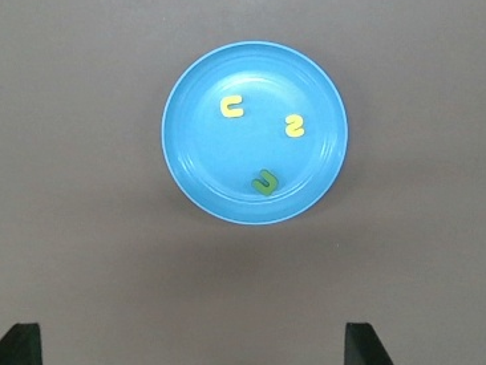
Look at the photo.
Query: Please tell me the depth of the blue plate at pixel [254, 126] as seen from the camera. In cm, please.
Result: 56.6
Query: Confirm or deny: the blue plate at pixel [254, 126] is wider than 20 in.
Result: No
